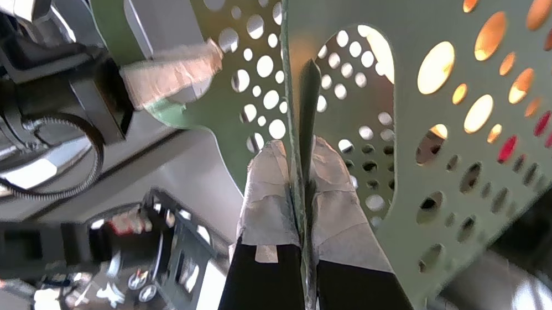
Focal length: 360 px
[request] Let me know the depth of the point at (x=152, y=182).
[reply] Close to 1.049 meters.
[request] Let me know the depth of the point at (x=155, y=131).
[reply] Close to 1.024 meters.
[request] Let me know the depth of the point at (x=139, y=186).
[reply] Close to 1.029 meters.
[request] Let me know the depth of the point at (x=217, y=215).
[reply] Close to 1.249 meters.
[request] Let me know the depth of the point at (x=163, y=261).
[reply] Close to 0.611 meters.
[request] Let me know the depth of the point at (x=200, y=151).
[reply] Close to 1.154 meters.
